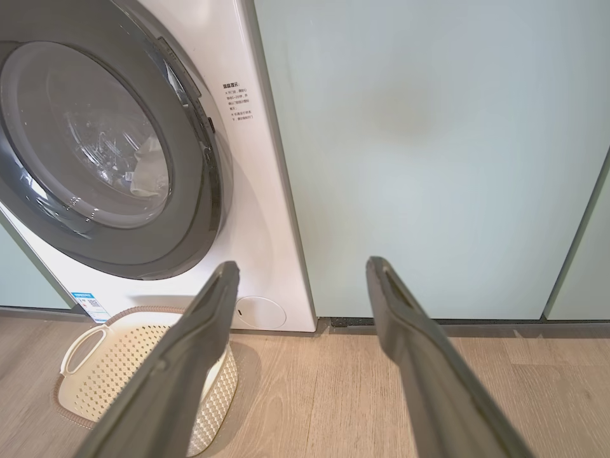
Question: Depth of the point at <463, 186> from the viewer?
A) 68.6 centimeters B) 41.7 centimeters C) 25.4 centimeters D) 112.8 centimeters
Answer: B

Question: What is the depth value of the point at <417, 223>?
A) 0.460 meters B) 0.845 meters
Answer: A

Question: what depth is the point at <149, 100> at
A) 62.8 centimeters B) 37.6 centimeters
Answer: B

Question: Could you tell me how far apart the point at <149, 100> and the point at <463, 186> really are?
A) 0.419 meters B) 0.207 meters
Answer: A

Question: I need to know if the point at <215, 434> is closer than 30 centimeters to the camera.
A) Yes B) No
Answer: B

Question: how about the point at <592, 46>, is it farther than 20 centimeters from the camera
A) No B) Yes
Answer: B

